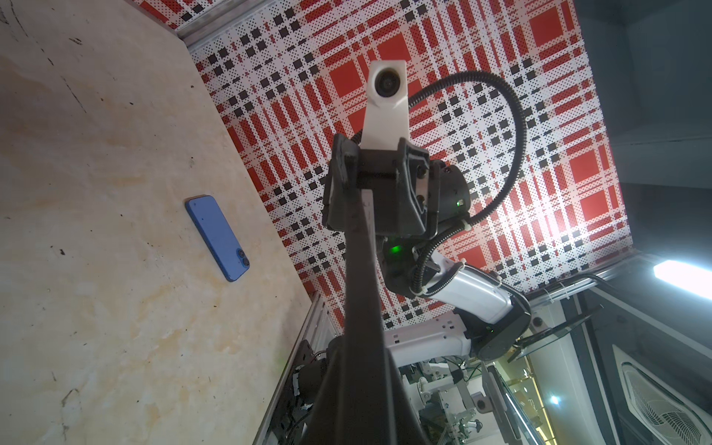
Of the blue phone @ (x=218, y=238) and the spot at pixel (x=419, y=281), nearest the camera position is the spot at pixel (x=419, y=281).
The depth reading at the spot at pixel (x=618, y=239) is 73 cm.
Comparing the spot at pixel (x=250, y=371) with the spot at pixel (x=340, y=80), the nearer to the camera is the spot at pixel (x=250, y=371).
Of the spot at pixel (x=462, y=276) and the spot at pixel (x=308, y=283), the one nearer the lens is the spot at pixel (x=462, y=276).
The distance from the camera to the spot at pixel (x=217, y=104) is 69 cm.
